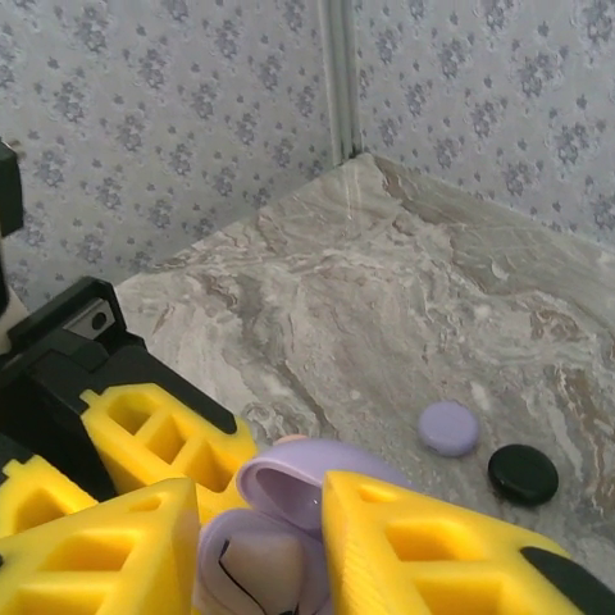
Operator: What's the left-right separation from the fingertips to the small flat black disc at x=523, y=473?
[A] 8.2 inches right
[B] 8.2 inches left
Robot: [A] 8.2 inches right
Operator: What left-right shift would put the TCP in line with the small flat lilac disc at x=447, y=428?
[A] 6.5 inches left
[B] 6.5 inches right
Robot: [B] 6.5 inches right
Operator: how much further forward from the jaw tips to the small flat black disc at x=523, y=473
[A] 13.1 inches
[B] 8.7 inches
Robot: [B] 8.7 inches
Operator: the depth at the small flat lilac disc at x=447, y=428?
[A] 36.4 inches
[B] 16.7 inches
Robot: [B] 16.7 inches
